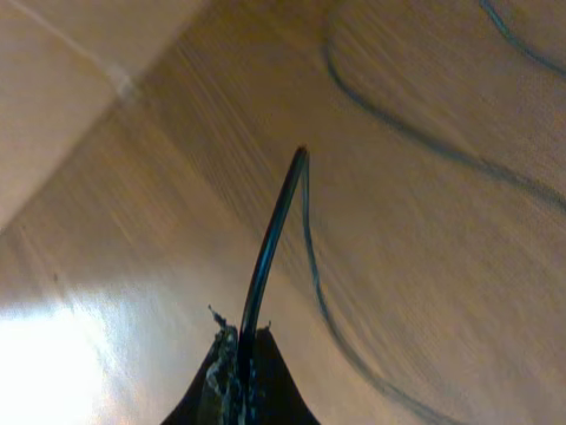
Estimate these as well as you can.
Give me the depth of the spot at pixel [171, 263]. In centimeters, please.
Answer:
35.9
How much distance separates the camera from the spot at pixel [120, 157], in centimeters?
Answer:
38.5
Would you say the spot at pixel [422, 341] or the spot at pixel [228, 183] is farther from the camera?
Answer:
spot at pixel [228, 183]
How far off is the spot at pixel [222, 399] from whoever took this picture, in centimeters?
Answer:
6.2
